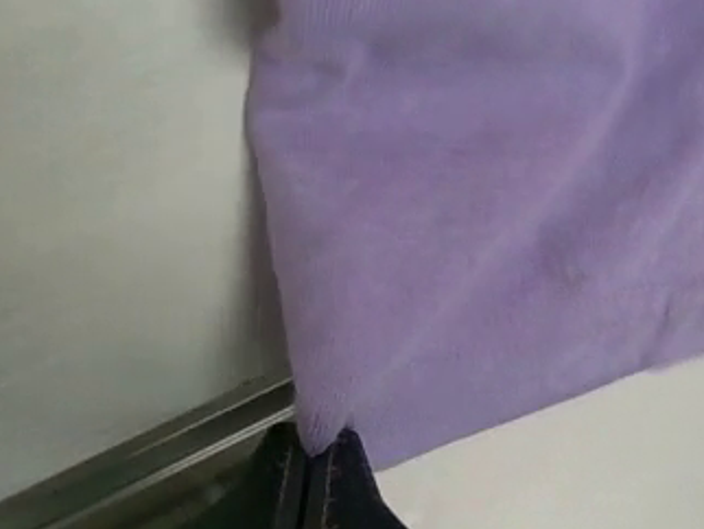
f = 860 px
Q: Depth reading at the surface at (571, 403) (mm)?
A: 210 mm
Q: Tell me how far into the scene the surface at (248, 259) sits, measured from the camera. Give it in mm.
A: 135 mm
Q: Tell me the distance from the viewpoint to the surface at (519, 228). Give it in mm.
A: 154 mm
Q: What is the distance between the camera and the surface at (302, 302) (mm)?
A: 138 mm
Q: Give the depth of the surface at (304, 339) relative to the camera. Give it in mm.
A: 141 mm
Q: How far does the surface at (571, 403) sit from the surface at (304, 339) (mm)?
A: 95 mm
